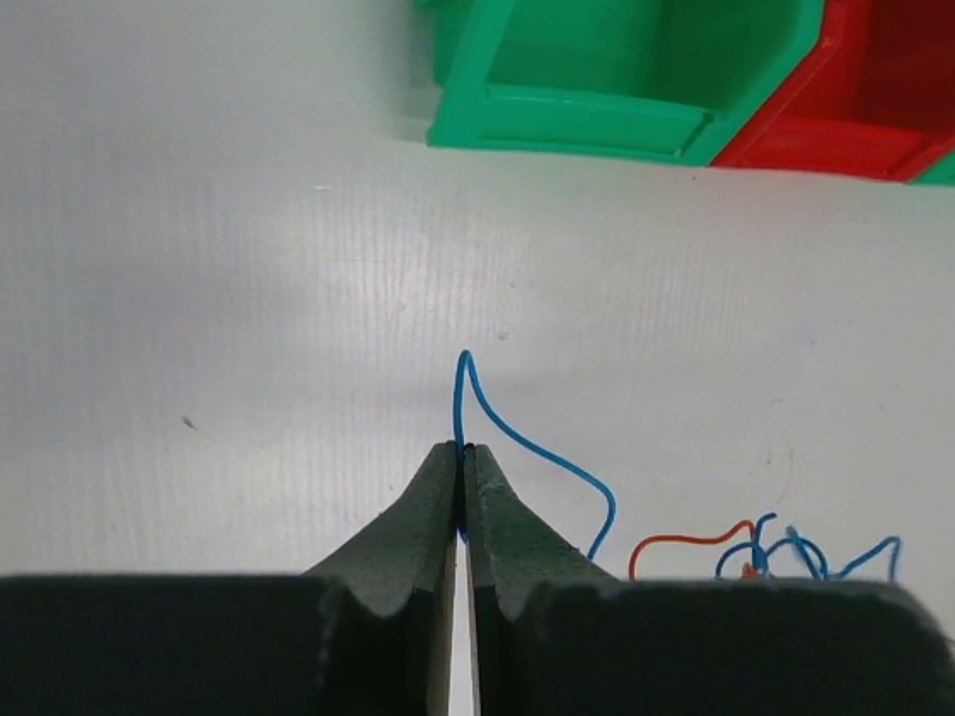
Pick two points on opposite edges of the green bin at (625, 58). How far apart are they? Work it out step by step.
Real size ≈ 12.6 cm
Opposite edges: (435, 63), (797, 63)
Size in the image = 797 − 435 = 362 px
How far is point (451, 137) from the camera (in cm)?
23.4
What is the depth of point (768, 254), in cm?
33.8
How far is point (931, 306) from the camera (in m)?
0.39
